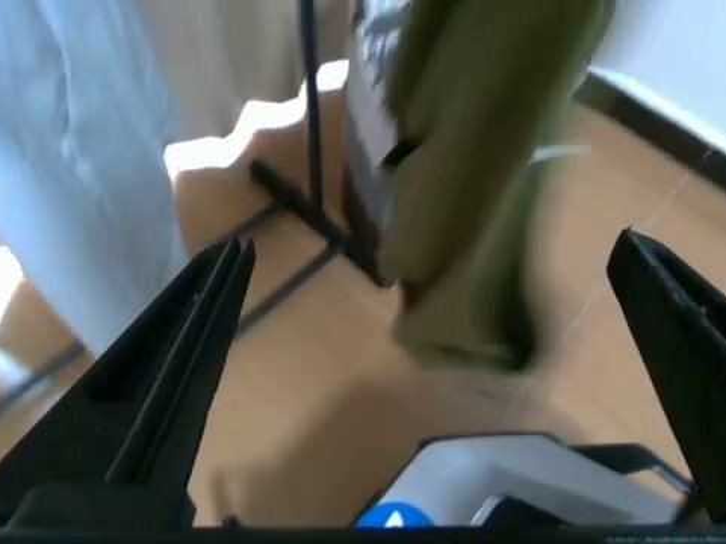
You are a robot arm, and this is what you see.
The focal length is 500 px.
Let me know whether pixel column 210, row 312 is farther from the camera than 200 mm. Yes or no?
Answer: No.
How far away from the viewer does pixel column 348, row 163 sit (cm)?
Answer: 84.6 cm.
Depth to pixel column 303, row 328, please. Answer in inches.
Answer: 35.3 in.
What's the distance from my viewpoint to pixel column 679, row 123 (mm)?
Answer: 1097 mm.
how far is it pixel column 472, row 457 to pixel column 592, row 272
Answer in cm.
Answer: 59.4 cm.
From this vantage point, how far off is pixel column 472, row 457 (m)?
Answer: 0.569 m.
